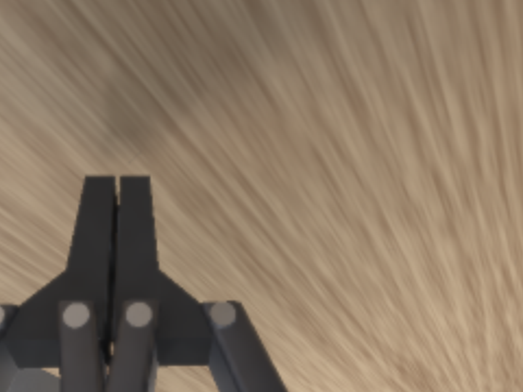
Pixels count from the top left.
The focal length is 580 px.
farther one between the spot at (375,257) and the spot at (16,51) = spot at (375,257)
range to the spot at (107,92) (centimetres) = 12.2
the spot at (71,29) depth value (centimetres) = 10.7
